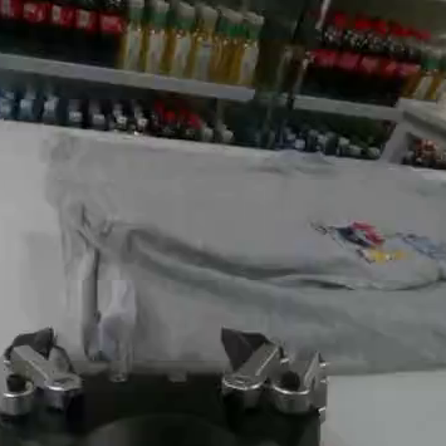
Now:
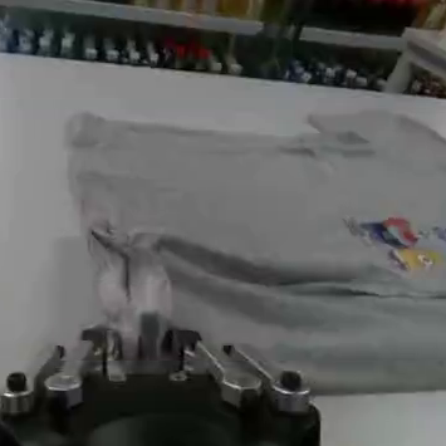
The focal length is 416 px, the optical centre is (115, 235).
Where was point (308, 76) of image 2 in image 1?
[300, 143]
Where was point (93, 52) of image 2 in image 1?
[77, 115]
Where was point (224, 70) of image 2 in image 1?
[214, 137]
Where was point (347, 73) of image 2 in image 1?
[339, 141]
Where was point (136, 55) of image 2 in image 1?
[123, 120]
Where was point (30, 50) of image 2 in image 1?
[10, 112]
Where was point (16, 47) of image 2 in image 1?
out of view
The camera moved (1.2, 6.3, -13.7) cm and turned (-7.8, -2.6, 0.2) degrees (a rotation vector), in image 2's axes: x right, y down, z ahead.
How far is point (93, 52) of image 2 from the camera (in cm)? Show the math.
Match in image 1: (77, 115)
Lens distortion: small
With the camera's turn undone = (77, 115) rotated by (7.8, 2.6, -0.2) degrees = (94, 51)
Disparity in x = 94 - 93 = 1 px, too small to triangulate
Estimated depth ~ 136.7 cm
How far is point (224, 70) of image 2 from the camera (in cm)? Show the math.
Match in image 1: (214, 137)
Lens distortion: small
With the camera's turn undone = (214, 137) rotated by (7.8, 2.6, -0.2) degrees = (239, 73)
Disparity in x = 239 - 224 = 15 px
Pixels from centre = 239 - 115 = 124 px
Depth = (focal length * move right - pixels from centre * move ahead) / disparity = (416 * 1.2 - 124 * (-13.7)) / 15 = (499.2 - (-1698.8)) / 15 = 2198 / 15 = 146.5 cm
